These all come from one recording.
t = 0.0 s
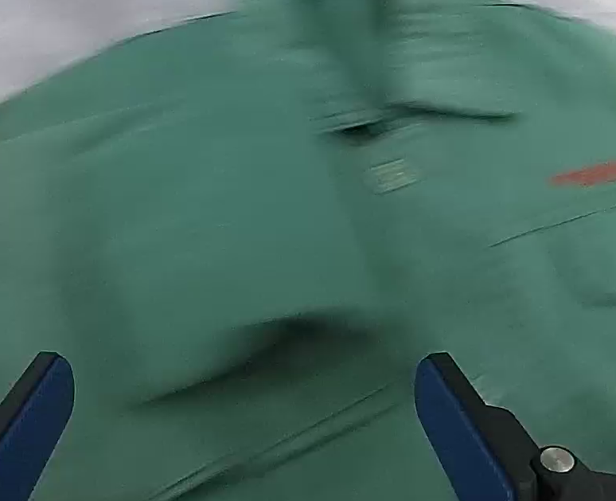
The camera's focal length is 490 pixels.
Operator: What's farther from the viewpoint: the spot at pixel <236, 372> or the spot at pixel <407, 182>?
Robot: the spot at pixel <407, 182>
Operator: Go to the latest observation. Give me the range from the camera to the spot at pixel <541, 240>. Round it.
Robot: about 20 cm
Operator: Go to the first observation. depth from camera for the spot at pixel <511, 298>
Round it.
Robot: about 19 cm
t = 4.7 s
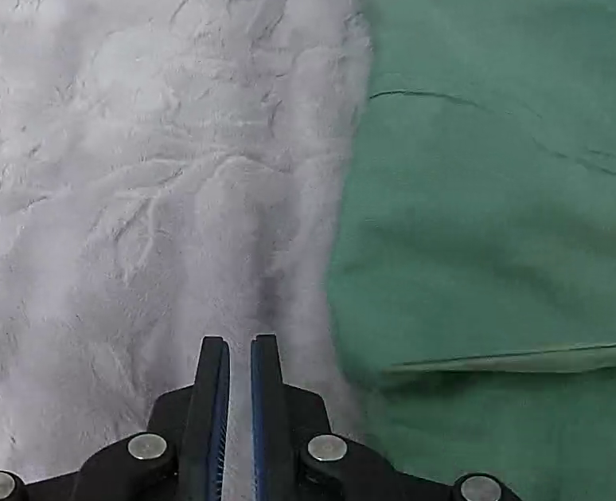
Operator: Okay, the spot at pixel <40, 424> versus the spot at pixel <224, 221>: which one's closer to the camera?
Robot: the spot at pixel <40, 424>
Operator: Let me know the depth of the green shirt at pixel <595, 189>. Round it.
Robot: about 17 cm
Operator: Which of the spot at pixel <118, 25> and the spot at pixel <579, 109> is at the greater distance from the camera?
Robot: the spot at pixel <118, 25>
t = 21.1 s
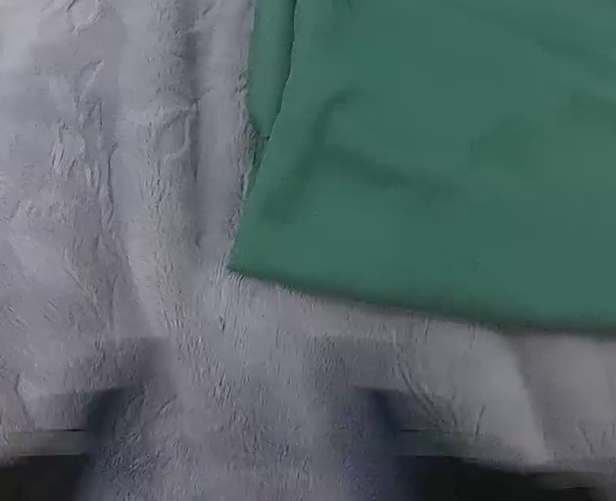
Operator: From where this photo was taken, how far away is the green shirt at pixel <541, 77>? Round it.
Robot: about 22 cm
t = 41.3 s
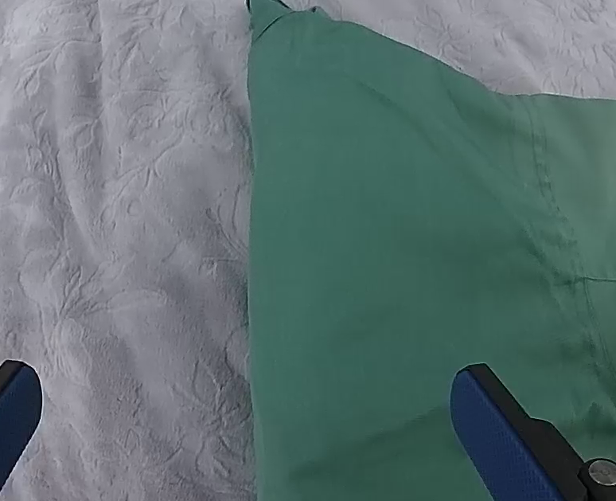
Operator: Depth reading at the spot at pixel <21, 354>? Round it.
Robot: about 27 cm
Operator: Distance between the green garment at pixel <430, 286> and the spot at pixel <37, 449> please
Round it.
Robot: about 25 cm
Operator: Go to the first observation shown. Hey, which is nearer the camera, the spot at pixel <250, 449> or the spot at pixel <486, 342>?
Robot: the spot at pixel <250, 449>
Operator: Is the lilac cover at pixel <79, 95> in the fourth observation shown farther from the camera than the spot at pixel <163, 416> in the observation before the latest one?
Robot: yep
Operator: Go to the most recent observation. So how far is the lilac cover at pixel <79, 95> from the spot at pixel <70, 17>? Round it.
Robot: about 9 cm
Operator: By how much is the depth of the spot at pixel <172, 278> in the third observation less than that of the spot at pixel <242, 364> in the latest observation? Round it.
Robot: 6 cm
